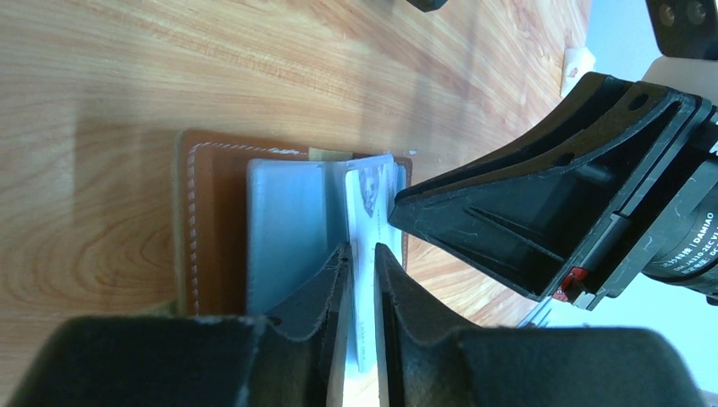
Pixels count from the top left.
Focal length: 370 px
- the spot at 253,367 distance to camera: 3 centimeters
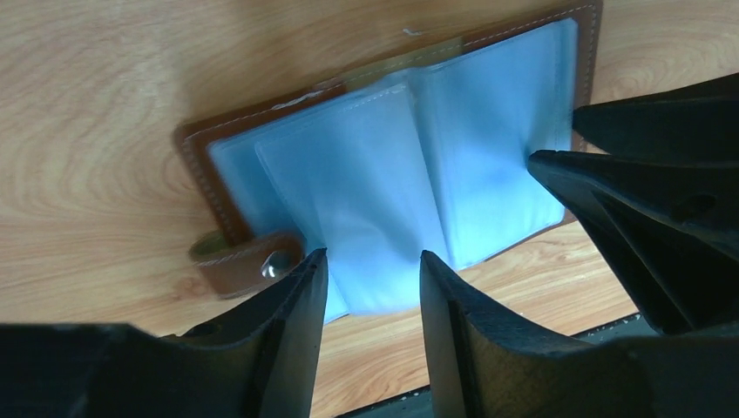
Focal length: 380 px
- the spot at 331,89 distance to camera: 13 centimeters
